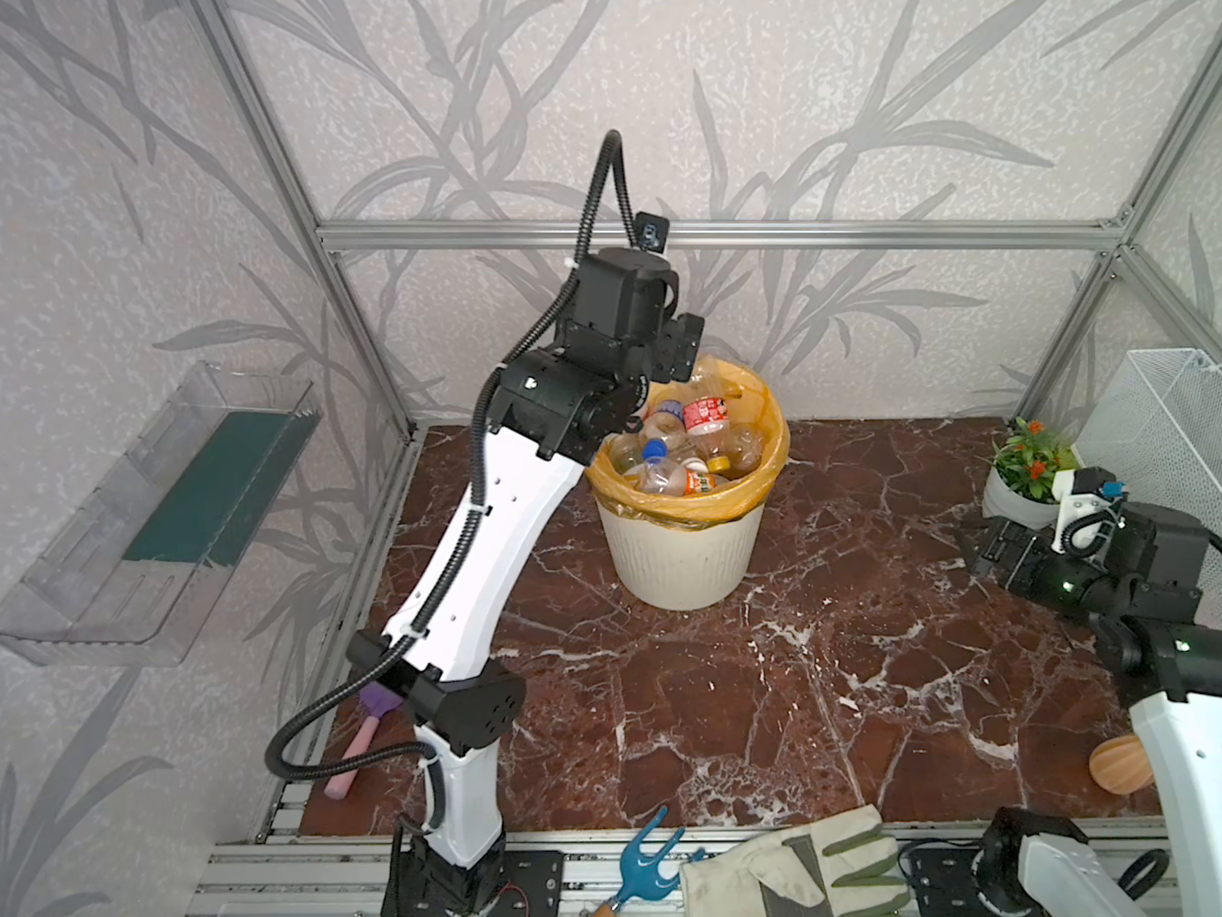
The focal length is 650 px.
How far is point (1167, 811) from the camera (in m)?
0.458
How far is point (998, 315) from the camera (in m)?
1.104
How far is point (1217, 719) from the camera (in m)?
0.457
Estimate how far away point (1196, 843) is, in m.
0.428
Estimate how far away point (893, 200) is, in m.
0.949
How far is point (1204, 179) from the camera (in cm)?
84.1
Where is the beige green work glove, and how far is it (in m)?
(834, 887), 0.740 m
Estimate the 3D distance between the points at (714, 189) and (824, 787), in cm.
82.7
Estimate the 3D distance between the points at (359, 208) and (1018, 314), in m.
1.057
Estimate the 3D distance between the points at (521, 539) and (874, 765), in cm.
61.4
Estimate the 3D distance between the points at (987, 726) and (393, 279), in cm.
109.7
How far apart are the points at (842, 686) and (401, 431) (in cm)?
91.7
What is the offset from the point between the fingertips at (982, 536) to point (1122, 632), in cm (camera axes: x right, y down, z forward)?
0.8, 5.6, -22.6
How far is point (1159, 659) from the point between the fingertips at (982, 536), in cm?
26.8
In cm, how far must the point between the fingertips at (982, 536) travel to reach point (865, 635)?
28.3
